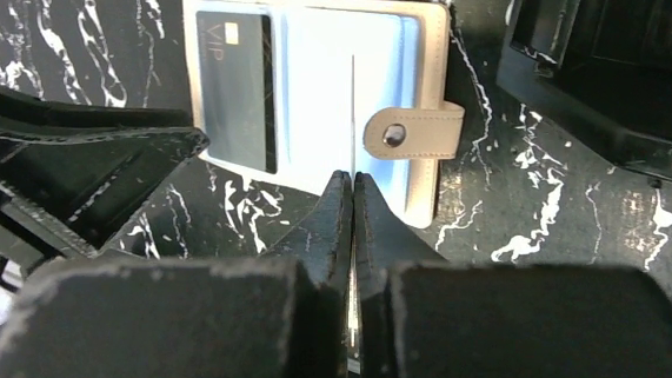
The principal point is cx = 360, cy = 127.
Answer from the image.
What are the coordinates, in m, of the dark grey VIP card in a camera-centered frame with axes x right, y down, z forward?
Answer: (-0.067, -0.047, 0.245)
